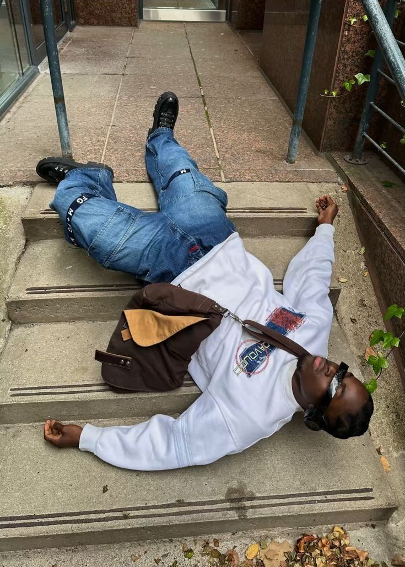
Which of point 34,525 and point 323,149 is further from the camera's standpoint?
point 323,149

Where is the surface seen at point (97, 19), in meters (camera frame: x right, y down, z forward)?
(-1.58, -3.96, 6.48)

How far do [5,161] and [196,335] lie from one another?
2.02m

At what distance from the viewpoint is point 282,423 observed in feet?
5.78

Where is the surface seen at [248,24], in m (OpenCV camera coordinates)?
(0.70, -3.92, 6.55)

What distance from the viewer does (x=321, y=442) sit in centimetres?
197

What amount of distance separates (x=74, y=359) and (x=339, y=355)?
1.32 m

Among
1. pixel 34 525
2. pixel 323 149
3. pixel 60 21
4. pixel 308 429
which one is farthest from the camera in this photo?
pixel 60 21

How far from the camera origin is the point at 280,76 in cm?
424

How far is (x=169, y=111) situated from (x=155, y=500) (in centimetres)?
241

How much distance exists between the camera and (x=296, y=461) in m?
1.90

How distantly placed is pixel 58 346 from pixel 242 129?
2.36m

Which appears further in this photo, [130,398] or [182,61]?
[182,61]

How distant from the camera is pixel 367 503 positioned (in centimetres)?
180

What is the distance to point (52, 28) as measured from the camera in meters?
2.38

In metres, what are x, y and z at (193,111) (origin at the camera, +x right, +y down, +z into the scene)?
(-0.08, -1.53, 3.85)

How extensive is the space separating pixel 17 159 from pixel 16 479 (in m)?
2.07

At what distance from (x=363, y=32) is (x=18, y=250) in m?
2.53

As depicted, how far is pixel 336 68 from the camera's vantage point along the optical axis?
2.89 metres

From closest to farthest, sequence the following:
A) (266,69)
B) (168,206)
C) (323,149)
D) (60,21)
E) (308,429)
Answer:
1. (308,429)
2. (168,206)
3. (323,149)
4. (266,69)
5. (60,21)

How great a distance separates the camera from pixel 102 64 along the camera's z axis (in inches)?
194

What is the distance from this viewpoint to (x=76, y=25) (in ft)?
21.3

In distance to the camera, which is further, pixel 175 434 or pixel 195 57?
pixel 195 57
